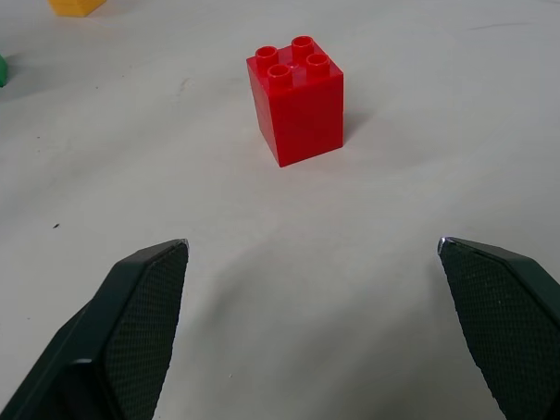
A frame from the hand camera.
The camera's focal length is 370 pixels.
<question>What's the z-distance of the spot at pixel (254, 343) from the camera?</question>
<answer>0.109 m.</answer>
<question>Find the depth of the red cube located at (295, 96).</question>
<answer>0.138 m.</answer>
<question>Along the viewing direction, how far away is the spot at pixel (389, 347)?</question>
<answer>0.103 m.</answer>
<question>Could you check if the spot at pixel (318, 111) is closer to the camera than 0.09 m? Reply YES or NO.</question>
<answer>NO.</answer>
